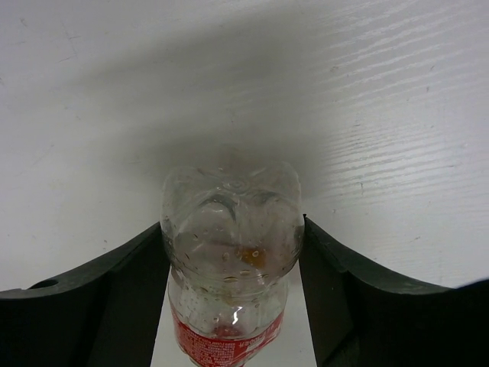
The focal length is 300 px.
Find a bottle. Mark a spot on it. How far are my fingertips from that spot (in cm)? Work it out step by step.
Where the fingertips would meet: at (235, 224), depth ≈ 14.9 cm
Bottle: at (233, 219), depth ≈ 12.9 cm
Ahead = object depth - fingertip depth = 12.9 - 14.9 = -2.0 cm
Right of the fingertips ≈ 0.0 cm
Down from the fingertips ≈ -0.5 cm
Straight-line distance = sqrt(ahead^2 + right^2 + down^2) = sqrt((-2.0)^2 + 0.0^2 + (-0.5)^2) = 2.1 cm
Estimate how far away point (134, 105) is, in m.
0.142
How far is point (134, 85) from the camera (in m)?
0.137
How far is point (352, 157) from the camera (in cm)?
14.3
